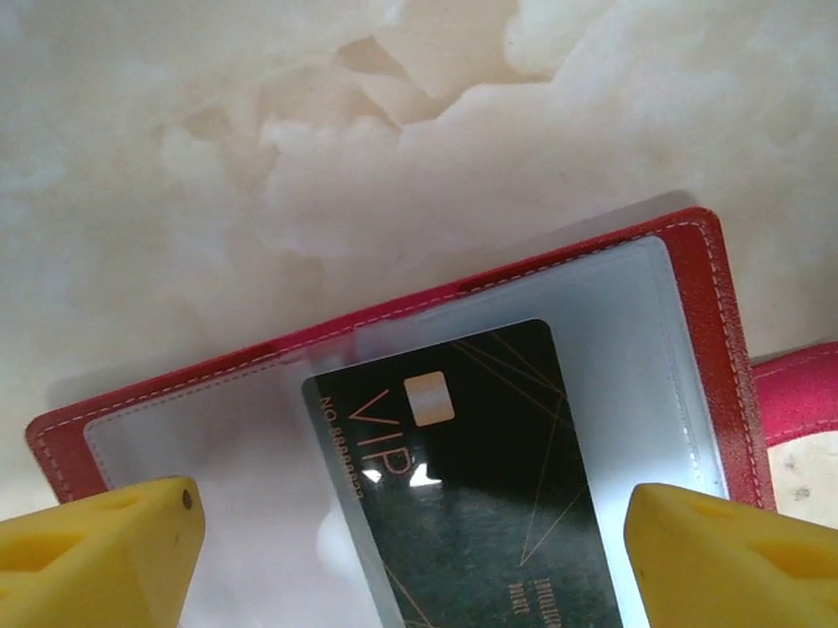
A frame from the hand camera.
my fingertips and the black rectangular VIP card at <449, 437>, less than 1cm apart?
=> Nope
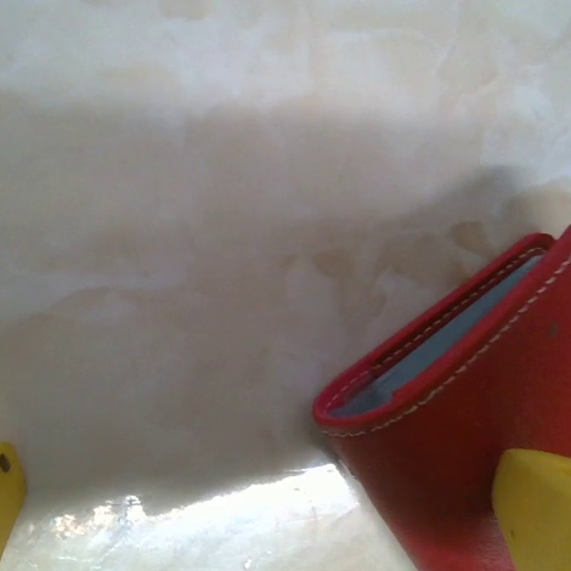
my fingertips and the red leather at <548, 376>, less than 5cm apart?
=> Nope
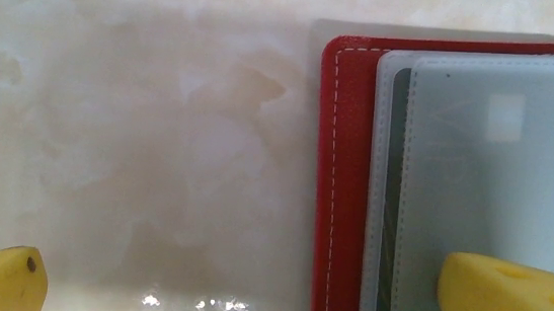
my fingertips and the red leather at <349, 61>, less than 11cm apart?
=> Yep
